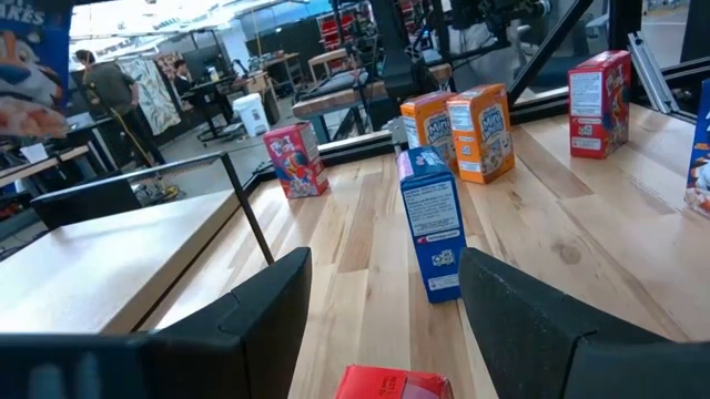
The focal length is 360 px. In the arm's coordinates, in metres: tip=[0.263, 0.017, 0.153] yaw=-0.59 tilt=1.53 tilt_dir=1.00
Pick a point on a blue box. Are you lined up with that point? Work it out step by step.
Blue box: at (427, 183)
Spot straight below the gripper: (420, 363)
Offset right in the image ≈ 0.032 m
Offset up in the image ≈ 0.166 m
Image right, in the arm's axes = (cos(yaw), sin(yaw)) = (cos(-0.59), sin(-0.59)) = (0.831, -0.556)
Image up, in the arm's axes = (-sin(yaw), cos(yaw)) = (0.556, 0.831)
Move = offset right × image right + offset up × image up = 0.032 × (0.831, -0.556) + 0.166 × (0.556, 0.831) = (0.119, 0.120) m
New position = tip + move = (0.263, 0.017) + (0.119, 0.120) = (0.382, 0.137) m
Distance to move = √(0.119² + 0.120²) = 0.169 m
Lined up (within 0.02 m)? 0.169 ≥ 0.02, so no
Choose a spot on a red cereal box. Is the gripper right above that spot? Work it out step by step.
Red cereal box: at (371, 382)
Spot straight below the gripper: (420, 363)
Offset right in the image ≈ -0.017 m
Offset up in the image ≈ -0.004 m
Image right, in the arm's axes = (cos(yaw), sin(yaw)) = (cos(-0.59), sin(-0.59)) = (0.831, -0.556)
Image up, in the arm's axes = (-sin(yaw), cos(yaw)) = (0.556, 0.831)
Move = offset right × image right + offset up × image up = -0.017 × (0.831, -0.556) + (-0.004) × (0.556, 0.831) = (-0.016, 0.006) m
New position = tip + move = (0.263, 0.017) + (-0.016, 0.006) = (0.247, 0.023) m
Distance to move = √((-0.016)² + 0.006²) = 0.017 m
Lined up (within 0.02 m)? 0.017 < 0.02, so yes
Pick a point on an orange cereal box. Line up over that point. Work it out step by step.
Orange cereal box: at (479, 115)
Spot straight below the gripper: (420, 363)
Offset right in the image ≈ 0.138 m
Offset up in the image ≈ 0.386 m
Image right, in the arm's axes = (cos(yaw), sin(yaw)) = (cos(-0.59), sin(-0.59)) = (0.831, -0.556)
Image up, in the arm's axes = (-sin(yaw), cos(yaw)) = (0.556, 0.831)
Move = offset right × image right + offset up × image up = 0.138 × (0.831, -0.556) + 0.386 × (0.556, 0.831) = (0.329, 0.244) m
New position = tip + move = (0.263, 0.017) + (0.329, 0.244) = (0.592, 0.261) m
Distance to move = √(0.329² + 0.244²) = 0.410 m
Already lined up (within 0.02 m)? 0.410 ≥ 0.02, so no
